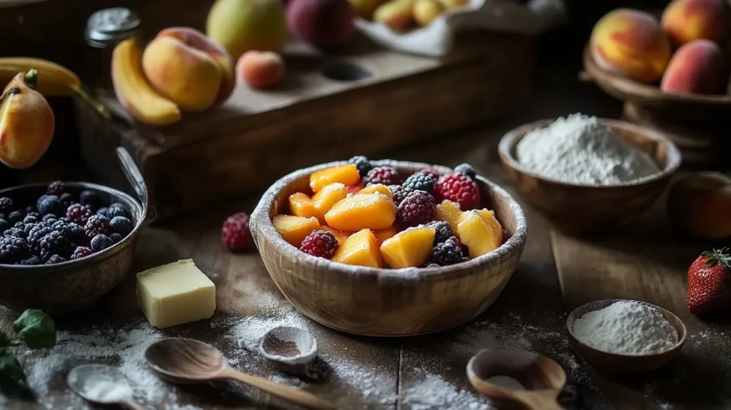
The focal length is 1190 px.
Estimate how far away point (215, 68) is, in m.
1.021
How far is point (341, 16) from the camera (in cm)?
121.5
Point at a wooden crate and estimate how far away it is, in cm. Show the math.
Pixel: (315, 119)
Endpoints: (96, 170), (530, 64)
Size in pixels = √((530 - 96)² + (170 - 64)²) = 447 px
Actual size ≈ 42.5 cm
Distance = focal length × actual size / size in pixels = 1190 × 42.5 / 447 = 113.1 cm
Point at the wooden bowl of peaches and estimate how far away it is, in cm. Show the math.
Pixel: (389, 244)
Endpoints: (253, 235), (522, 248)
Size in pixels = √((522 - 253)² + (248 - 235)²) = 269 px
Actual size ≈ 19.7 cm
Distance = focal length × actual size / size in pixels = 1190 × 19.7 / 269 = 87.1 cm
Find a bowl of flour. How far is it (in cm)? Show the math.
Pixel: (587, 170)
Endpoints: (503, 164), (671, 175)
Size in pixels = √((671 - 503)² + (175 - 164)²) = 168 px
Actual size ≈ 14.4 cm
Distance = focal length × actual size / size in pixels = 1190 × 14.4 / 168 = 102.0 cm
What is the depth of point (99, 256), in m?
0.867
